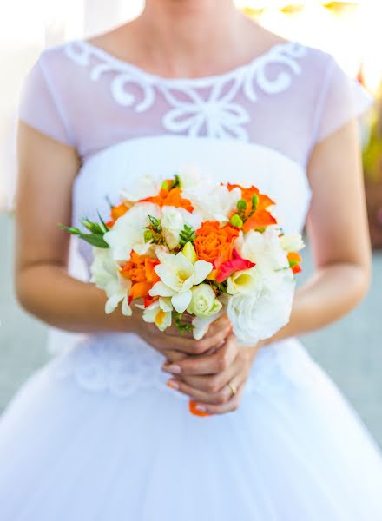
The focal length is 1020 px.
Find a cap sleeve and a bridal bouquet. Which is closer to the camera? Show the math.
Cap sleeve: pixel (43, 104), depth ≈ 131.1 cm
Bridal bouquet: pixel (195, 257), depth ≈ 101.0 cm
Depths: 101.0 < 131.1
Closer: bridal bouquet
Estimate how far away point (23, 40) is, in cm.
138.1
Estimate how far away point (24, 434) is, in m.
1.227
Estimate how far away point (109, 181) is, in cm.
129.6
